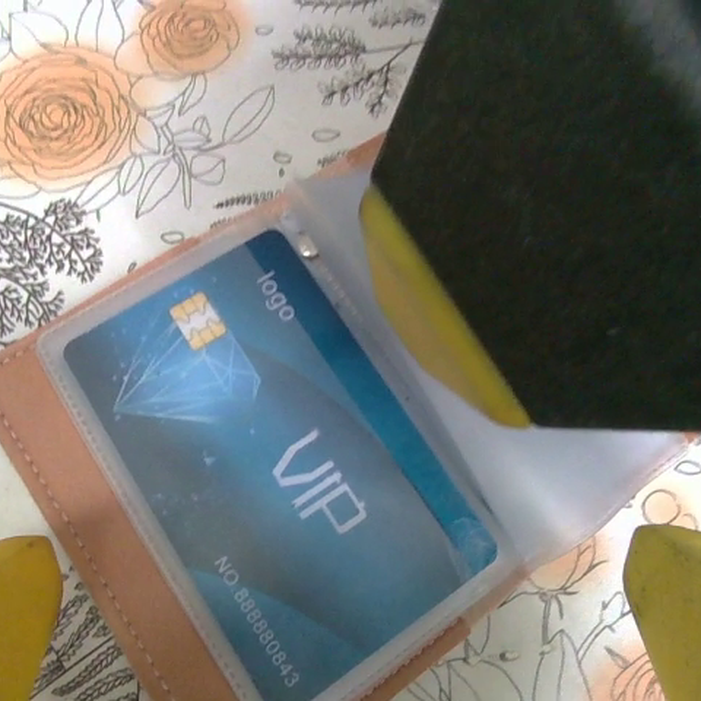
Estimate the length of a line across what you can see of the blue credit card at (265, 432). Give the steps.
Real size: about 8.6 cm
Edge pixels: (175, 283), (391, 640)
Size in pixels = sqrt((391 - 175)^2 + (640 - 283)^2) = 417 px
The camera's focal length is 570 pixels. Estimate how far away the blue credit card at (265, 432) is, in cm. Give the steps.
Depth = focal length * real size / size in pixels = 570 * 8.6 / 417 = 11.8 cm
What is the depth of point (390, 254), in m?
0.071
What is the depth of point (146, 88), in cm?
14.9
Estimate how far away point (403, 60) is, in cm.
15.5
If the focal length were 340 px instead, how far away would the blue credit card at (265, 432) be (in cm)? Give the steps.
Depth = focal length * real size / size in pixels = 340 * 8.6 / 417 = 7.0 cm
